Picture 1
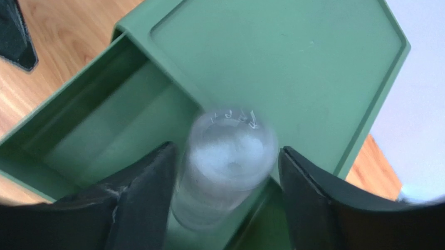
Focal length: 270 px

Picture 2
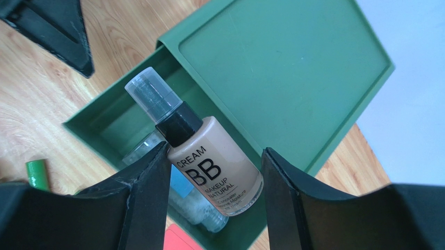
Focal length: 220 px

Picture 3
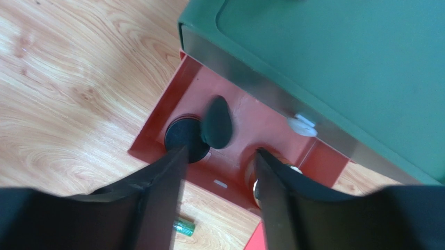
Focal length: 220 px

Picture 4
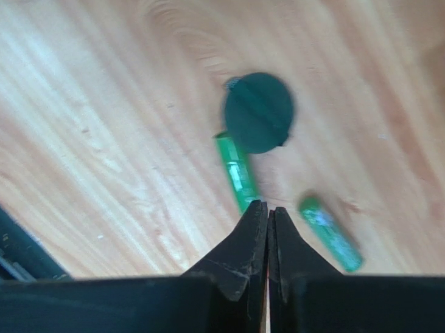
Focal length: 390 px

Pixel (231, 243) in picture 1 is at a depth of 24.0 cm.
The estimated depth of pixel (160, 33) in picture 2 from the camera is 38.3 cm.
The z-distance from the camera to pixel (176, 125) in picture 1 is 21.3 cm.
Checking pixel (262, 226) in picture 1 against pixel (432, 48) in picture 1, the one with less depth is pixel (262, 226) in picture 1.
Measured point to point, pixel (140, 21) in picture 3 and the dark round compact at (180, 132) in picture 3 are 17.4 cm apart.
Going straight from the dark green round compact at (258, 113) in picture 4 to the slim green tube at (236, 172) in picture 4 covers 4.3 cm.
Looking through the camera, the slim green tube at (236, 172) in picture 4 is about 27.2 cm away.
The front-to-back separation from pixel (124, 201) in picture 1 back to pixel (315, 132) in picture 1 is 12.6 cm.
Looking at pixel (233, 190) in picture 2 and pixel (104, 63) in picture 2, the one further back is pixel (104, 63) in picture 2.
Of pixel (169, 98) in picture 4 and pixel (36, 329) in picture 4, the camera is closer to pixel (36, 329) in picture 4.
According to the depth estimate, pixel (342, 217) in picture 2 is 4.9 cm from the camera.
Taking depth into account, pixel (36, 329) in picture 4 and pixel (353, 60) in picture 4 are 26.1 cm apart.
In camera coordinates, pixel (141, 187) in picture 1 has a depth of 8.8 cm.
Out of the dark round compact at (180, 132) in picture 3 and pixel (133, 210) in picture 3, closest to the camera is pixel (133, 210) in picture 3.
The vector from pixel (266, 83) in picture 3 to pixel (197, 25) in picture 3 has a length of 4.6 cm.
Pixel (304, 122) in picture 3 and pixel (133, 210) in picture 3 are 11.4 cm apart.
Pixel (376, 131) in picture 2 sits 52.6 cm from the camera.
